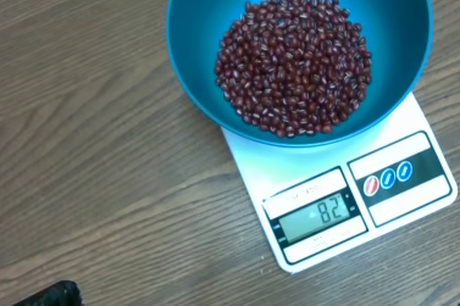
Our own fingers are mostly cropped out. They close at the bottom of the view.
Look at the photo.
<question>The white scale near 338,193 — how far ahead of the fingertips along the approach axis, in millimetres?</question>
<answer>198 millimetres.</answer>
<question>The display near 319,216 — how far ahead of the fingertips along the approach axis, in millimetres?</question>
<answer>188 millimetres.</answer>
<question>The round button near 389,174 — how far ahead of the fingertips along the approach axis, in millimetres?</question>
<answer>206 millimetres.</answer>
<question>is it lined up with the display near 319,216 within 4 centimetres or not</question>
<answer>No.</answer>
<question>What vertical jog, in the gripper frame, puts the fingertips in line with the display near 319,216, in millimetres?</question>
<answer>Down: 100 millimetres.</answer>
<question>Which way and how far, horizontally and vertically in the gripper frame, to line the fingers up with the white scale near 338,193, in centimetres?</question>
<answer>Right: 4.7 centimetres and down: 8.4 centimetres.</answer>
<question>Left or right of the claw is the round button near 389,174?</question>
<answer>Right.</answer>
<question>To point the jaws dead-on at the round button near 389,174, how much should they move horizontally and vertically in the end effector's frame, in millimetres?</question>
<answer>Right: 88 millimetres and down: 72 millimetres.</answer>
